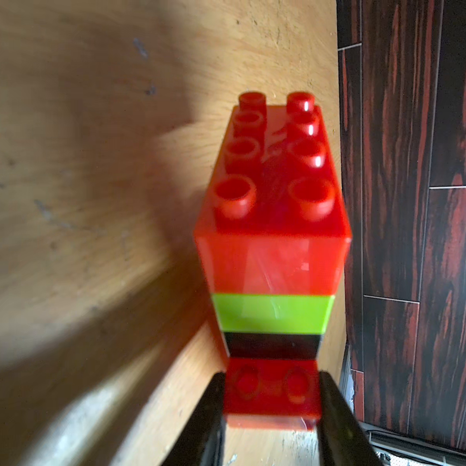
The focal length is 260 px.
The fingertips will meet the green brick at (247, 313) after a gripper-frame move of 1 cm to the left, 4 cm up and 0 cm back.
The straight-line distance between the gripper tips and the red square lego brick at (273, 227) is 6 cm.
